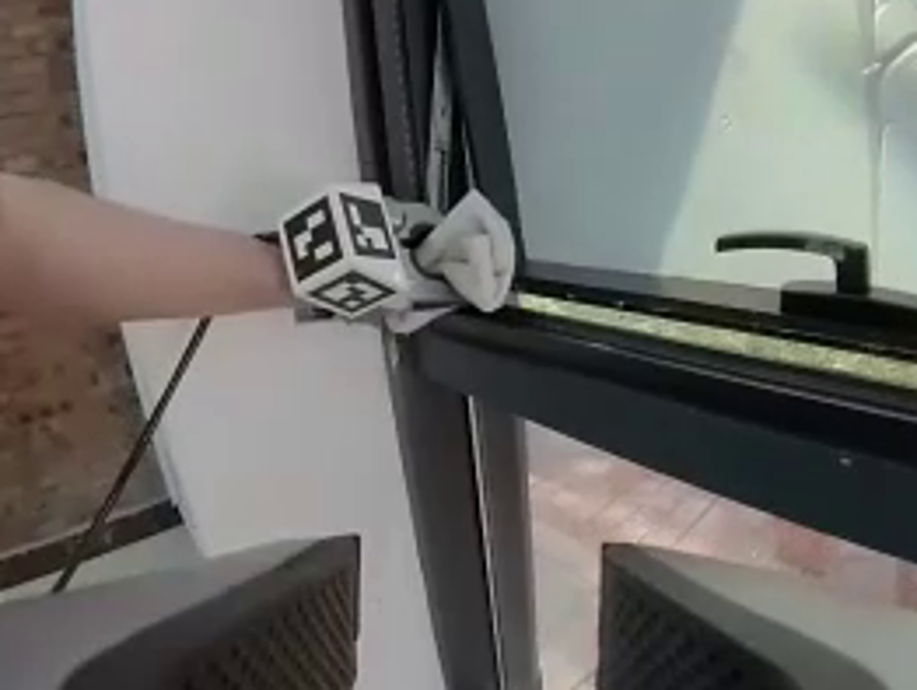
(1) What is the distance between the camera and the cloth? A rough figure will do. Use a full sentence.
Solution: The depth of the cloth is 46 cm.
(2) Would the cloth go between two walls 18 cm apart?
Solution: yep
